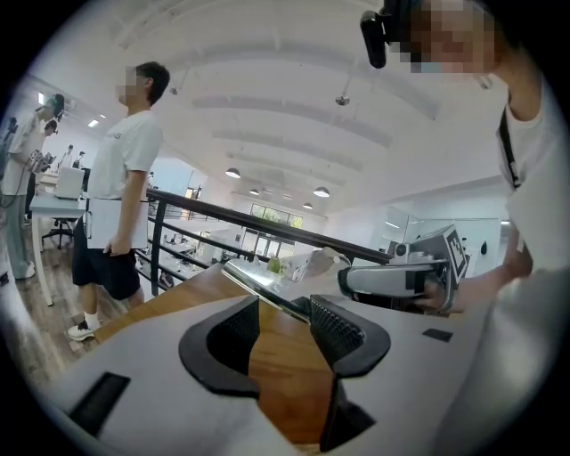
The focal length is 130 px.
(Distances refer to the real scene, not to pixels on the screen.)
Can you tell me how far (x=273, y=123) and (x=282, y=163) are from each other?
1.798m

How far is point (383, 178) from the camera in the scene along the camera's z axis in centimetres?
378.4

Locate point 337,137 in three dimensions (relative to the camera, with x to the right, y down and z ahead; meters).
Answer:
(1.398, -2.469, 3.107)

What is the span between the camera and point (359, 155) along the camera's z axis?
3.413 metres

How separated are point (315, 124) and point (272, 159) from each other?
230.3 centimetres

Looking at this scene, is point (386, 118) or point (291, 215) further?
point (291, 215)

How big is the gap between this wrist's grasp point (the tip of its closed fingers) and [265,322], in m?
0.345

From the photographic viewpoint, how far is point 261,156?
471.7cm

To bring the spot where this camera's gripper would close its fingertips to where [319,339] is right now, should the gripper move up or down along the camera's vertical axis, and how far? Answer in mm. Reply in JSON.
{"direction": "down", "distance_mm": 32}

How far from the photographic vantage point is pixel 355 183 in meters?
4.769

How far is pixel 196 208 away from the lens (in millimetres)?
799

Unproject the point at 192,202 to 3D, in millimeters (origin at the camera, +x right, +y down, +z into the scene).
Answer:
(-629, -175, 798)

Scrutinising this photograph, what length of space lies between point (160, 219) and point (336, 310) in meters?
1.275

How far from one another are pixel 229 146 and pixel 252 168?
134.1cm

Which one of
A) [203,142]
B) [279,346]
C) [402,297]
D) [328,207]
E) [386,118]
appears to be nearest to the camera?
[402,297]

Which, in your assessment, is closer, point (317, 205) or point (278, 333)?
point (278, 333)

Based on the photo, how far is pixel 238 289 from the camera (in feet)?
1.627

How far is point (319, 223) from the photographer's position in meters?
6.827

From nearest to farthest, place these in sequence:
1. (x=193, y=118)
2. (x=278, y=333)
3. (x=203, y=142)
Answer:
(x=278, y=333) < (x=193, y=118) < (x=203, y=142)

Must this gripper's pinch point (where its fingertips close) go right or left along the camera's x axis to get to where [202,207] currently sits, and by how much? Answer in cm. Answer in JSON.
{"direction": "left", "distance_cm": 55.3}

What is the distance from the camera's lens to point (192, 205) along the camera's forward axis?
79.5cm

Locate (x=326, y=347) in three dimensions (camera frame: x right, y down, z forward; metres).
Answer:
(0.029, 0.085, 0.075)

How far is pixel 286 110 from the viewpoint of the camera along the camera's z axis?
270.9 cm

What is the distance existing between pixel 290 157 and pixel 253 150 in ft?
4.631

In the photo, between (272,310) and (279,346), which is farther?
(272,310)

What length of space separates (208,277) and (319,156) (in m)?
4.622

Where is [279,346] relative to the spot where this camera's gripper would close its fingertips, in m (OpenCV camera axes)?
(-0.024, 0.248, 0.169)
